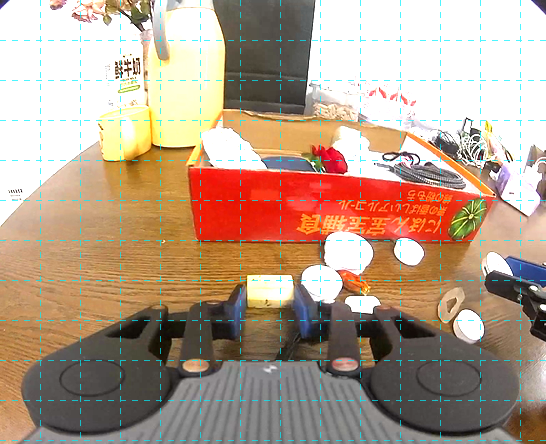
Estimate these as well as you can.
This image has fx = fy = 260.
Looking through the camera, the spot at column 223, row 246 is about 217 mm away.
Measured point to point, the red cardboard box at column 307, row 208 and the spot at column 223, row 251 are 78 mm apart.
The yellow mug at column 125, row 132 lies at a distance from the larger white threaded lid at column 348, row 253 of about 336 mm.
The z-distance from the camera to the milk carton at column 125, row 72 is 379 mm.
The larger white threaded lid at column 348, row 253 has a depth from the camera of 198 mm.
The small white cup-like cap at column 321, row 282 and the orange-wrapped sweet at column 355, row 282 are 27 mm apart.
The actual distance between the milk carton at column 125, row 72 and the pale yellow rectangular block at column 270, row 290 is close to 509 mm.
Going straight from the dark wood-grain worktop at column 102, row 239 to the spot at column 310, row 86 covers 481 mm.
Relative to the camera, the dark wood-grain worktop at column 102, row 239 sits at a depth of 208 mm.
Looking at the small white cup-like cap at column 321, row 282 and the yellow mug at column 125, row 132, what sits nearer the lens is the small white cup-like cap.
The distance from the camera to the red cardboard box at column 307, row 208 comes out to 202 mm.
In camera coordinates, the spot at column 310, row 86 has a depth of 478 mm.
